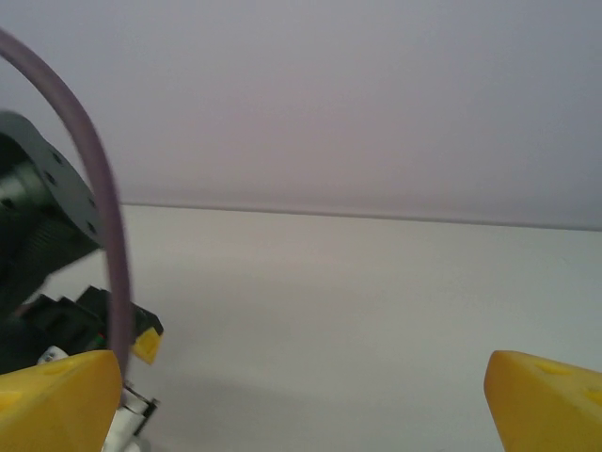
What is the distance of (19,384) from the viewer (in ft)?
0.233

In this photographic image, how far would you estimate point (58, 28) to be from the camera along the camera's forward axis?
61.2 centimetres

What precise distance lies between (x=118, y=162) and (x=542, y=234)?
0.771m

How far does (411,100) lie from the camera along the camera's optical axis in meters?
0.548

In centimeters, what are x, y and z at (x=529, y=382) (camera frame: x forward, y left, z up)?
(7.8, -4.8, -3.4)

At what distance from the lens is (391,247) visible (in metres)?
0.533

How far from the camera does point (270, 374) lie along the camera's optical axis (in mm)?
366

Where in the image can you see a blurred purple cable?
(108, 240)

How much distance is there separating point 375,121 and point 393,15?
0.482ft

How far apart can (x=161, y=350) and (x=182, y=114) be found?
420mm

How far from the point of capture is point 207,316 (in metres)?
0.441

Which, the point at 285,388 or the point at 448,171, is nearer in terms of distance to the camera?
the point at 285,388

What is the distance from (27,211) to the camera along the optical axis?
0.496 feet

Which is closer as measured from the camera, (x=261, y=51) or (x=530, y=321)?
(x=530, y=321)

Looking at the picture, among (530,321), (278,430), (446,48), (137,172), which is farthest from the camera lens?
(137,172)

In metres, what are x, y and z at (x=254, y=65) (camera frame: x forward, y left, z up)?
(0.573, 0.075, 0.250)

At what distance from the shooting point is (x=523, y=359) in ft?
0.275

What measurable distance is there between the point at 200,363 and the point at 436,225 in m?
0.394
